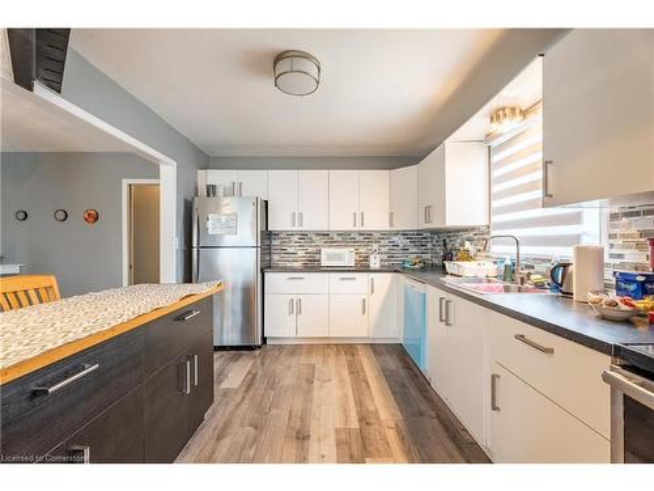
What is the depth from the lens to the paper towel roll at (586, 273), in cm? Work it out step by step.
Edges: (586, 245), (586, 301)
Real size parallel to the image plane ≈ 26.0 cm
Size in the image = 301 - 245 = 56 px
Focal length ≈ 320 px
Depth = focal length × real size / size in the image = 320 × 26.0 / 56 = 148.6 cm
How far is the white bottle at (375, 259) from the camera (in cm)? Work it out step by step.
Edges: (374, 249), (374, 269)
Real size parallel to the image plane ≈ 26.1 cm
Size in the image = 269 - 249 = 20 px
Depth = focal length × real size / size in the image = 320 × 26.1 / 20 = 417.6 cm
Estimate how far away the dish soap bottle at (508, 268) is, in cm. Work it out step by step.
Edges: (508, 257), (507, 282)
Real size parallel to the image plane ≈ 18.1 cm
Size in the image = √((508 - 507)² + (282 - 257)²) = 25 px
Depth = focal length × real size / size in the image = 320 × 18.1 / 25 = 231.7 cm
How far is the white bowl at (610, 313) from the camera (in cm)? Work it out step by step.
Edges: (591, 309), (636, 313)
Real size parallel to the image plane ≈ 16.0 cm
Size in the image = √((636 - 591)² + (313 - 309)²) = 45 px
Depth = focal length × real size / size in the image = 320 × 16.0 / 45 = 113.8 cm
